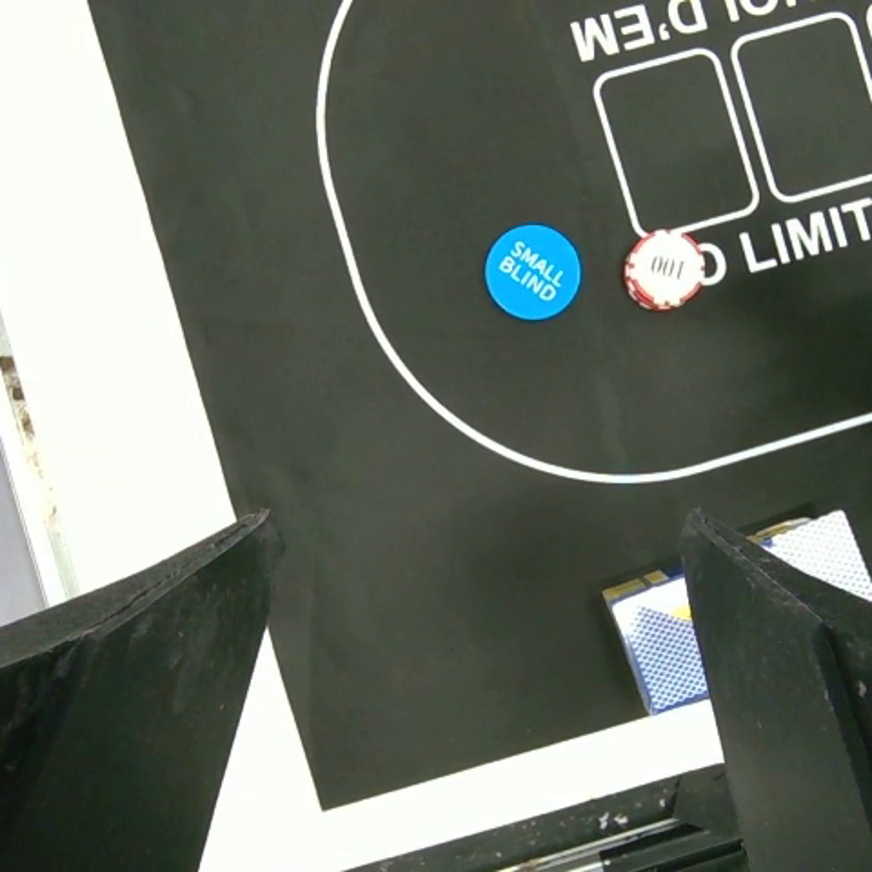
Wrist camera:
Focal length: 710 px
To bring the blue button at 531,267 toward the white chip at 663,264, should the gripper drag it rightward in the image?
yes
Which should a helper touch first if told to work through the objects from left to right in this photo, the white chip at 663,264 or the blue button at 531,267?
the blue button
